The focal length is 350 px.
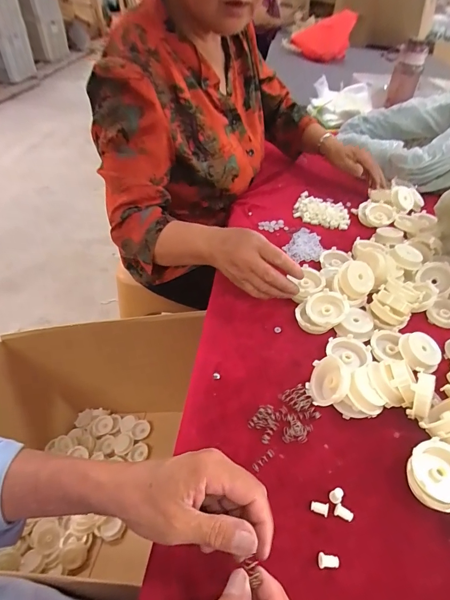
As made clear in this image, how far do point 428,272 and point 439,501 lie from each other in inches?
14.25

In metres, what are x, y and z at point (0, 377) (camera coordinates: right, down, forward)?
(-0.594, 0.211, 0.963)

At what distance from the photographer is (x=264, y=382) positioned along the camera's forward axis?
0.424 metres

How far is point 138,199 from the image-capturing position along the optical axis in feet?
1.940

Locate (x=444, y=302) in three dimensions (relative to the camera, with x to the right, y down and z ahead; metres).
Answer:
(0.340, 0.005, 0.513)

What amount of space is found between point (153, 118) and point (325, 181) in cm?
42.6

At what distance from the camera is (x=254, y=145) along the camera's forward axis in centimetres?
75.5

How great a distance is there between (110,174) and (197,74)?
225 millimetres

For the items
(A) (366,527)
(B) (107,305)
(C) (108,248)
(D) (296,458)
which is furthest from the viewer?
(C) (108,248)

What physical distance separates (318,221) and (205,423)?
485mm

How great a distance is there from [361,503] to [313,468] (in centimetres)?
5.4

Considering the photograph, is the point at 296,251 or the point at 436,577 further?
the point at 296,251

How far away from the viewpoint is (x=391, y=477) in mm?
335

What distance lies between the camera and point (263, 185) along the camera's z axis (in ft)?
2.620

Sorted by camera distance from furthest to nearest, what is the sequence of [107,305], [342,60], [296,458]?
[342,60] > [107,305] > [296,458]

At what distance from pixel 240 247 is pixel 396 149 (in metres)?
0.558

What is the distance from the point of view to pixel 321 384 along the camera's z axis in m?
0.402

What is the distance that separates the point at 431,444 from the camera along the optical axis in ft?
1.097

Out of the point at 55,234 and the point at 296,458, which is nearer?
the point at 296,458

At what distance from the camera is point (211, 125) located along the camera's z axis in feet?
2.088

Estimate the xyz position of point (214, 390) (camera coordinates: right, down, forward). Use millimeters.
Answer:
(-12, 109, 410)

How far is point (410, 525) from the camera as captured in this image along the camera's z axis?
30.1 cm
